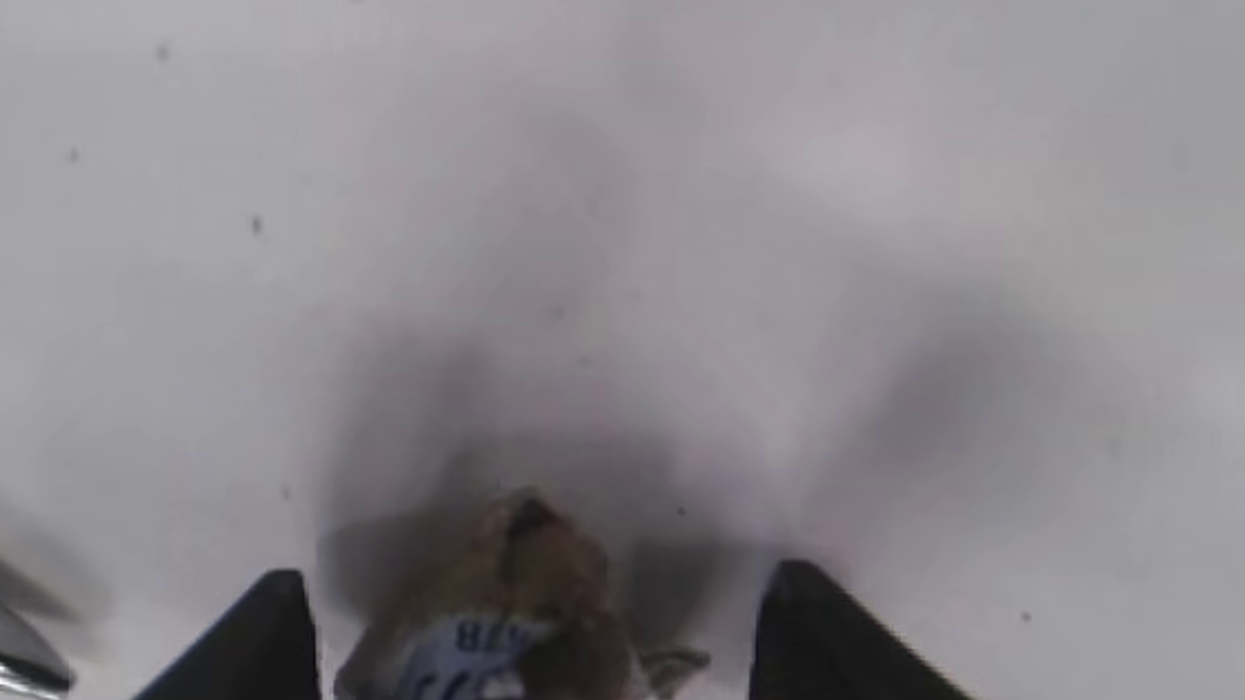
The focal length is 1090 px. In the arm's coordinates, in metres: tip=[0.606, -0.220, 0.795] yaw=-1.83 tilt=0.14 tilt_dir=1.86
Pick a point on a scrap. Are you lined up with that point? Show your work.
Scrap: at (479, 690)
Where the gripper would land: (527, 598)
Error right in the image: about -0.003 m
Error up in the image: about 0.006 m, after correcting for the viewing angle (in raw pixels, the point is below the landing spot)
Image right, in the arm's axes = (cos(yaw), sin(yaw)) = (cos(-1.83), sin(-1.83)) = (-0.256, -0.967)
Image up, in the arm's axes = (-sin(yaw), cos(yaw)) = (0.967, -0.256)
Move = error right * image right + error up * image up = -0.003 * (-0.256, -0.967) + 0.006 * (0.967, -0.256) = (0.007, 0.001) m
Target = tip + move = (0.606, -0.220) + (0.007, 0.001) = (0.613, -0.219) m
Distance to move = sqrt(0.007^2 + 0.001^2) = 0.007 m
Lined up (within 0.02 m)? 0.007 < 0.02, so yes
